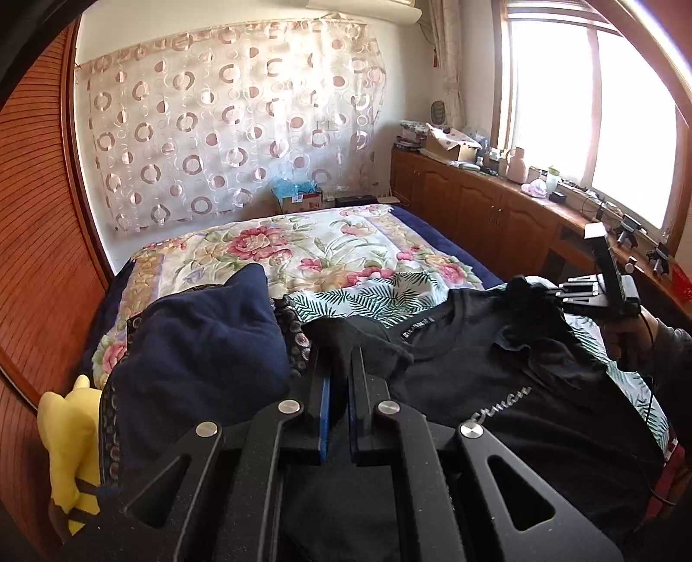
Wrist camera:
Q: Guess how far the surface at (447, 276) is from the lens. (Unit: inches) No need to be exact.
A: 36 inches.
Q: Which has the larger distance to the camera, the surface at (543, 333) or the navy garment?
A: The surface at (543, 333).
